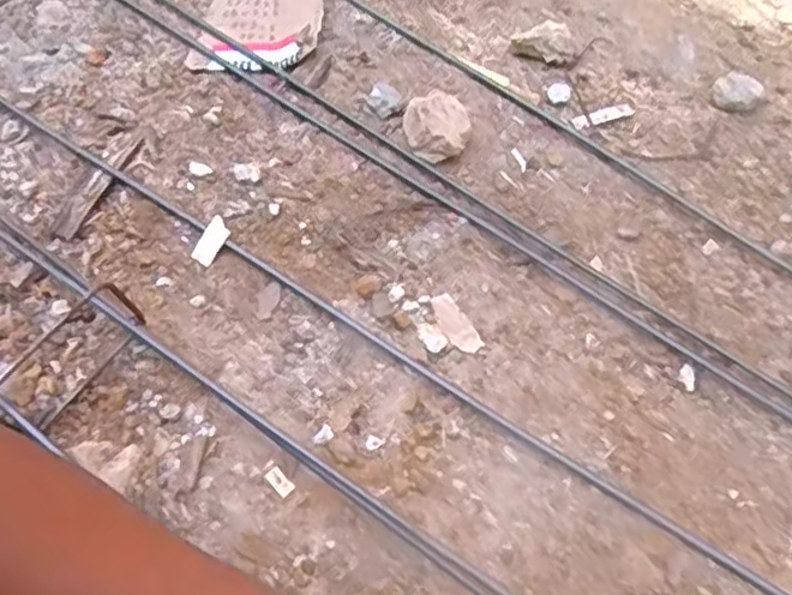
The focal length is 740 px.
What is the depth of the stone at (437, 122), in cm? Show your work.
Edges: (436, 89), (436, 164)
Actual span: about 6.6 cm
Span in the image = 164 - 89 = 75 px
Depth = focal length * actual span / span in the image = 740 * 6.6 / 75 = 65.1 cm
